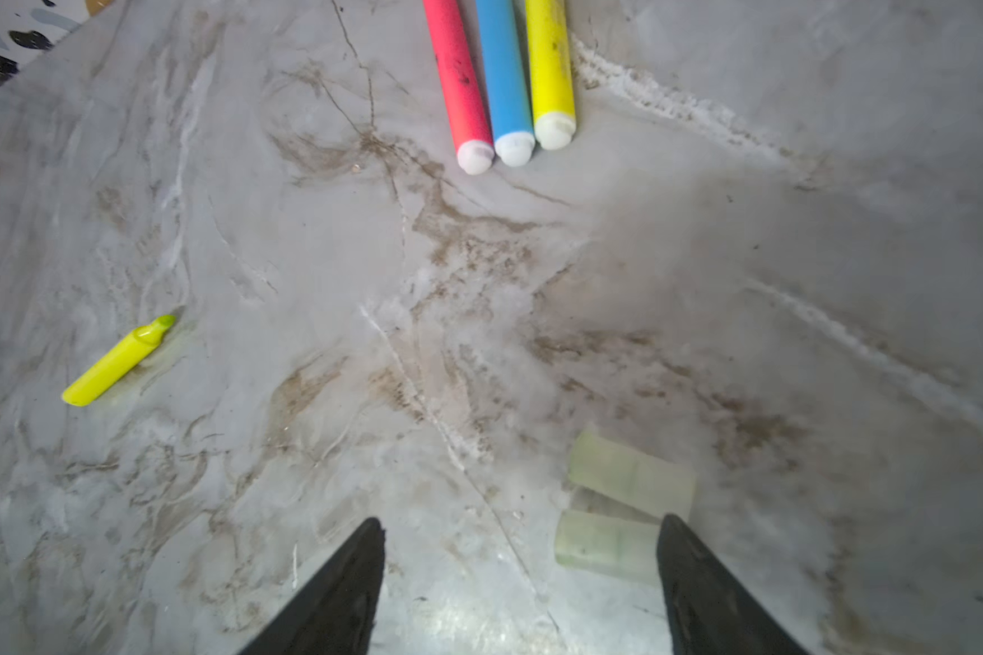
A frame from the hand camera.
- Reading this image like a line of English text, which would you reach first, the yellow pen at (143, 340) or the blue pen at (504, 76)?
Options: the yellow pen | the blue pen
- the yellow pen
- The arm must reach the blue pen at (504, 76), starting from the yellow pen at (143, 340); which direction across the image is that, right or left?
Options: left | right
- right
